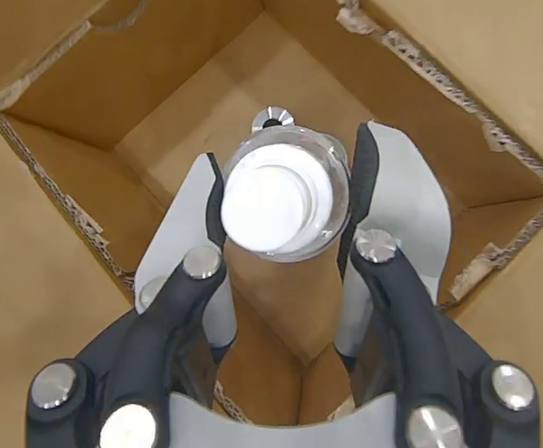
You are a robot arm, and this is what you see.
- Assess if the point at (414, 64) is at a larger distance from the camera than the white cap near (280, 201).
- Yes
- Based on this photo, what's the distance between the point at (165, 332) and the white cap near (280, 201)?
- 3.3 centimetres
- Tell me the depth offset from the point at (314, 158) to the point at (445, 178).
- 27.5 centimetres
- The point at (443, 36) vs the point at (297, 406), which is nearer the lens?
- The point at (443, 36)
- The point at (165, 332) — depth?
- 8.0 centimetres
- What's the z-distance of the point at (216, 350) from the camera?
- 9.8 centimetres
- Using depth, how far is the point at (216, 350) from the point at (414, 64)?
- 22.4 centimetres
